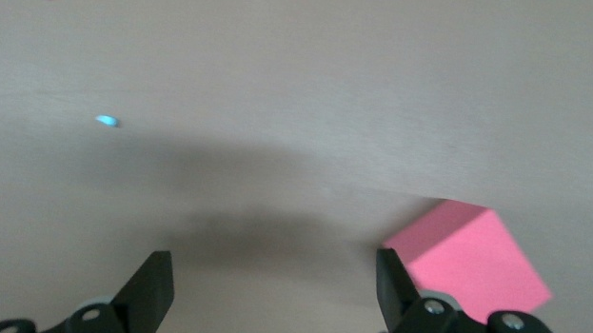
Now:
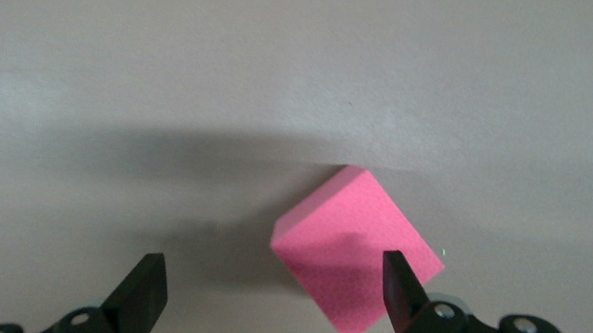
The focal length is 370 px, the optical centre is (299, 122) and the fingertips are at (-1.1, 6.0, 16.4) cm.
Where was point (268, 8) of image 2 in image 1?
[384, 59]
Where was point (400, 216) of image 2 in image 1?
[514, 249]
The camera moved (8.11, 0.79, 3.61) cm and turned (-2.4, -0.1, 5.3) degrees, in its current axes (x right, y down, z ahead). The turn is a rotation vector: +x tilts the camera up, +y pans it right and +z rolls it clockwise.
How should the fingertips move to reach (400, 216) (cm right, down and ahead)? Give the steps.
Match in image 1: (514, 249)
Lens distortion: small
Corrected for the turn = (514, 249) rotated by (2.4, 0.1, -5.3) degrees = (522, 212)
Shift in x = 522 - 400 = 122 px
Pixels from centre = 522 - 299 = 223 px
Depth = (focal length · move right - pixels from centre · move ahead) / shift = (370 · 8.11 - 223 · 3.61) / 122 = (3000.7 - 805.03) / 122 = 2195.67 / 122 = 18.0 cm
Right of the camera = (x - centre x) · depth / focal length = (400 - 299) · 18.0 / 370 = 4.9 cm
Down from the camera = (y - centre y) · depth / focal length = (216 - 122) · 18.0 / 370 = 4.6 cm
From the fingertips = (right, down, depth) - fingertips = (4.9, 4.6, 18.0) - (-1.1, 6.0, 16.4) = (6.0, -1.4, 1.6) cm
Would closing now pinch that exact spot? no
